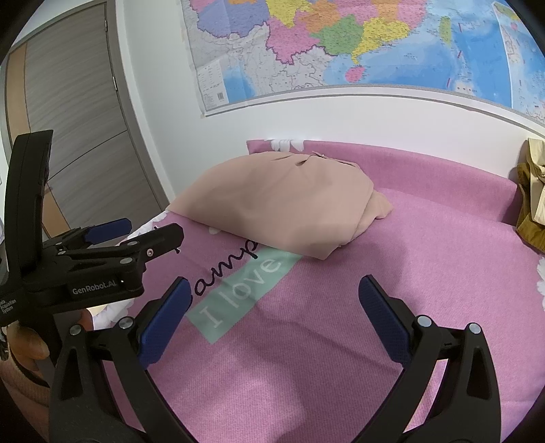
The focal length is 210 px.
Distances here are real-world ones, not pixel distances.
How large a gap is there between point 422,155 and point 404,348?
0.27 meters

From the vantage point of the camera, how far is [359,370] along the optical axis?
105 millimetres

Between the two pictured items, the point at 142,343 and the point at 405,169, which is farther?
the point at 405,169

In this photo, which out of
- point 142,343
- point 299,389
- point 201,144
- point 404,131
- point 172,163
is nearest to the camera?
point 142,343

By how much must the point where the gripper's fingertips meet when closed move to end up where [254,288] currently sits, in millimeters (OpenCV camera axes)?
(-19, 25, 60)

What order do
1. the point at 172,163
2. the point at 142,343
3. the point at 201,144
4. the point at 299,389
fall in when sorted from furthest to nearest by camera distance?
the point at 172,163 > the point at 201,144 > the point at 299,389 > the point at 142,343

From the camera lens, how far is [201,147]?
0.66m

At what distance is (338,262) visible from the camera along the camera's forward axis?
194 mm

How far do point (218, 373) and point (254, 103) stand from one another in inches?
18.95

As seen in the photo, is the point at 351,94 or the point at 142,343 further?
the point at 351,94

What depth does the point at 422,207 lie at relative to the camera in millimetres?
233

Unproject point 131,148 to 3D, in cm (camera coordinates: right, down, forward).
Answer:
(-80.8, -42.8, 94.2)

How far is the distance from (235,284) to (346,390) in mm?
138

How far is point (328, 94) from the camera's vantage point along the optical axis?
0.30 metres

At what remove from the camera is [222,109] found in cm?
49.6

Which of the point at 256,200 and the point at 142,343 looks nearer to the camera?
the point at 142,343

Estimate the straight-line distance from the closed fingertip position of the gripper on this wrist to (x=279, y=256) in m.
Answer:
0.09

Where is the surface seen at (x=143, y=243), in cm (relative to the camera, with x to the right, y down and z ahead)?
(-8.8, 1.4, 12.3)

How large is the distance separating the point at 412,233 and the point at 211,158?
63.3 centimetres

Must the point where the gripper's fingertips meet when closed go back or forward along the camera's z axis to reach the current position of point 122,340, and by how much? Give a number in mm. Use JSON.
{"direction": "back", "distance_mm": 74}

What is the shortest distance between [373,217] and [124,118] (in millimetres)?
1267

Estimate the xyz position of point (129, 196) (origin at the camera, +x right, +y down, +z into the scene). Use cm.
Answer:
(-84.4, -15.9, 101.7)

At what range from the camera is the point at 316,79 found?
0.976ft

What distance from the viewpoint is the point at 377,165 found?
0.29 meters

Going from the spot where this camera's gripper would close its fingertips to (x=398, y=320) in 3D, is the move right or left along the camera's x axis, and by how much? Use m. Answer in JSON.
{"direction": "right", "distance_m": 0.050}

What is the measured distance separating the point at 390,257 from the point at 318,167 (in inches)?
5.52

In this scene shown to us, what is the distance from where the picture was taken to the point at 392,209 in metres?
0.24
